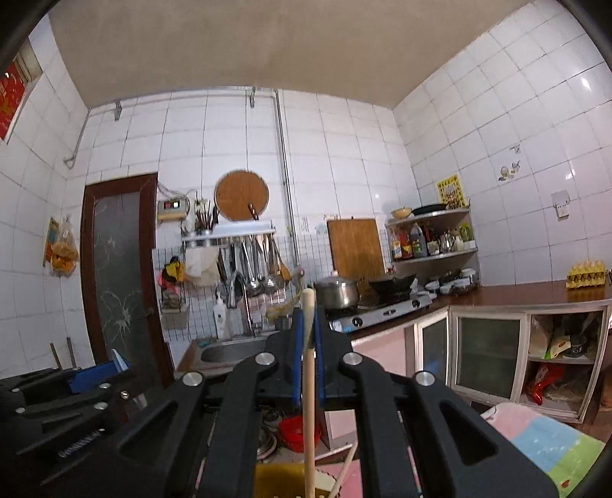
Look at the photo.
**Question:** Which one is more in the foreground, the point at (400, 305) or the point at (299, 196)?
**Answer:** The point at (400, 305)

**Question:** From this vantage point, how far off is the point at (260, 70)? A rough figure will do. Spell it out.
**Answer:** One hundred forty-seven centimetres

**Question:** What's the camera depth reading for the point at (412, 347)? A rough figure will do. Spell it out.
**Answer:** One hundred sixteen centimetres

